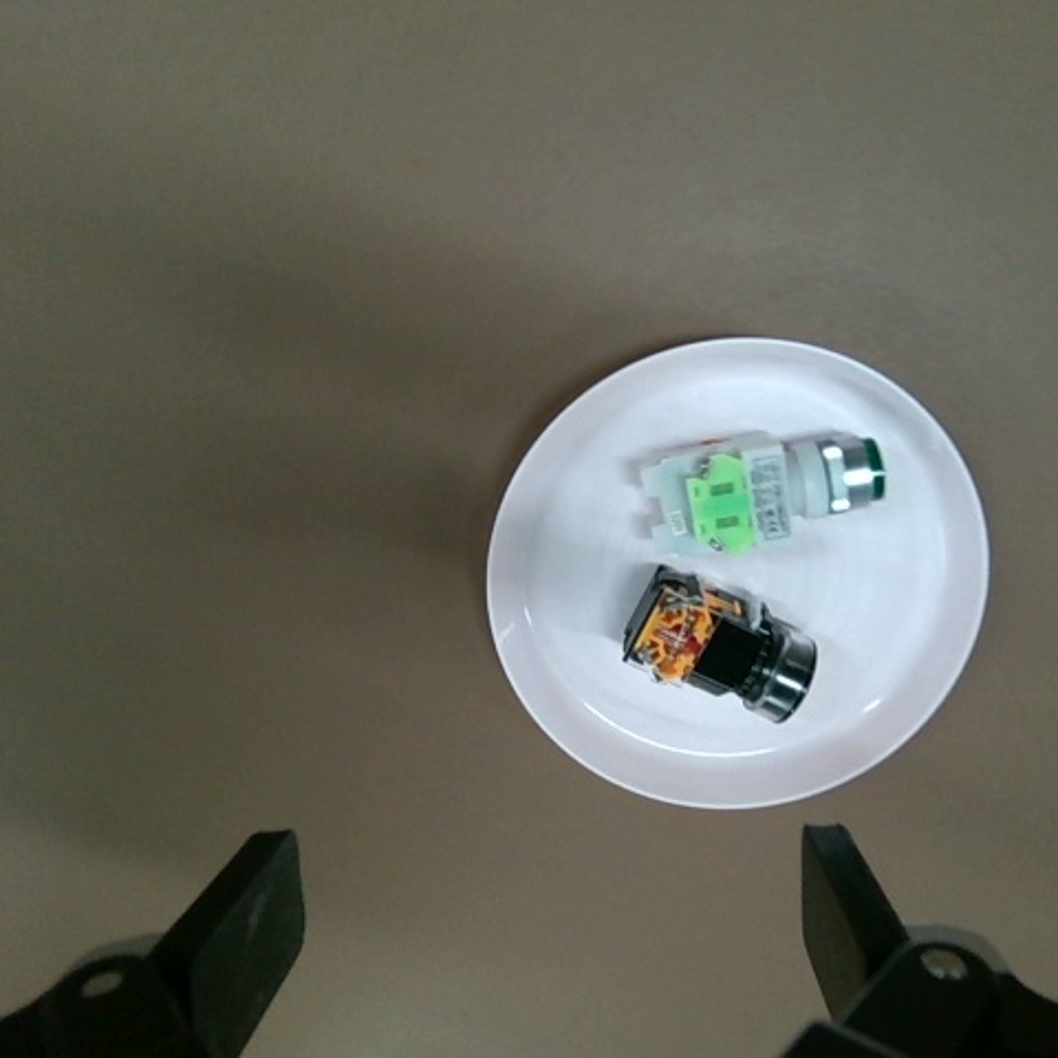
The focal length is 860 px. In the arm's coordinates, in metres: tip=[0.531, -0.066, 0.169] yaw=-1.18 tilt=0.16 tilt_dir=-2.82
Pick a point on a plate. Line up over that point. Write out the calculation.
Plate: at (882, 583)
Spot straight below the gripper: (579, 566)
Offset right in the picture ≈ 0.118 m
Offset up in the picture ≈ -0.008 m
Picture right, in the arm's axes = (cos(yaw), sin(yaw)) = (cos(-1.18), sin(-1.18)) = (0.381, -0.925)
Picture up, in the arm's axes = (-sin(yaw), cos(yaw)) = (0.925, 0.381)
Move = offset right * picture right + offset up * picture up = 0.118 * (0.381, -0.925) + (-0.008) * (0.925, 0.381) = (0.038, -0.112) m
Goal = tip + move = (0.531, -0.066) + (0.038, -0.112) = (0.569, -0.178) m
Distance to move = sqrt(0.038^2 + (-0.112)^2) = 0.118 m
Lined up before the move (within 0.02 m)? 0.118 >= 0.02, so no
